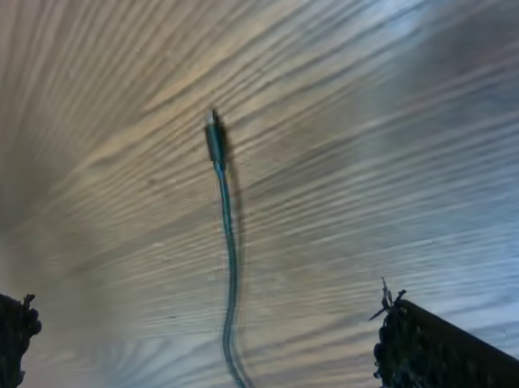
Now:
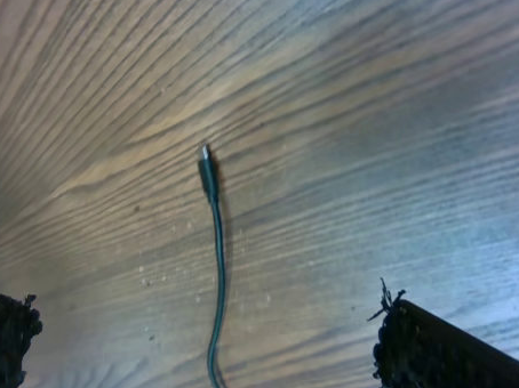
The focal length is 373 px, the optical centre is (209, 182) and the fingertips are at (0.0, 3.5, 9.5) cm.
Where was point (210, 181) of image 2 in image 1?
[216, 149]
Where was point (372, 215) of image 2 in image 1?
[392, 183]
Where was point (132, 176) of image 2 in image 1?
[145, 146]
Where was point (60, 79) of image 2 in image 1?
[76, 51]
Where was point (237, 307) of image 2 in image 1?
[251, 287]
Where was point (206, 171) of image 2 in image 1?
[212, 138]
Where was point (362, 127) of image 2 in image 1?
[375, 79]
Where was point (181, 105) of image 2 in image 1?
[186, 69]
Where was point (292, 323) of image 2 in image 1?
[308, 307]
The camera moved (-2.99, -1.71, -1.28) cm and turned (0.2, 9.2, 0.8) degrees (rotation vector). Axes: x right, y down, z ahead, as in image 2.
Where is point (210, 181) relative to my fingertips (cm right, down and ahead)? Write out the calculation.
In image 1: (216, 149)
Lens distortion: small
Corrected for the turn = (216, 149) rotated by (-0.2, -9.2, -0.8) degrees = (155, 150)
Disparity in x = 155 - 210 = -55 px
Pixels from centre = 155 - 209 = -54 px
Depth = (focal length * move right - pixels from centre * move ahead) / disparity = (373 * (-2.99) - (-54) * (-1.28)) / (-55) = (-1115.27 - 69.12) / (-55) = -1184.39 / (-55) = 21.5 cm
Right of the camera = (x - centre x) * depth / focal length = (210 - 209) * 21.5 / 373 = 0.1 cm
Down from the camera = (y - centre y) * depth / focal length = (181 - 182) * 21.5 / 373 = -0.1 cm
From the fingertips = (right, down, depth) - fingertips = (0.1, -0.1, 21.5) - (0.0, 3.5, 9.5) = (0.1, -3.6, 12.0) cm
If I closed now, would that point be between the fingertips? no
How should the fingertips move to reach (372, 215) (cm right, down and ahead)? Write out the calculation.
In image 1: (392, 183)
Lens distortion: small
Corrected for the turn = (392, 183) rotated by (-0.2, -9.2, -0.8) degrees = (323, 182)
Disparity in x = 323 - 372 = -49 px
Pixels from centre = 323 - 209 = 114 px
Depth = (focal length * move right - pixels from centre * move ahead) / disparity = (373 * (-2.99) - 114 * (-1.28)) / (-49) = (-1115.27 - (-145.92)) / (-49) = -969.35 / (-49) = 19.8 cm
Right of the camera = (x - centre x) * depth / focal length = (372 - 209) * 19.8 / 373 = 8.7 cm
Down from the camera = (y - centre y) * depth / focal length = (215 - 182) * 19.8 / 373 = 1.8 cm
From the fingertips = (right, down, depth) - fingertips = (8.7, 1.8, 19.8) - (0.0, 3.5, 9.5) = (8.7, -1.7, 10.3) cm
If I closed now, would that point be between the fingertips? no
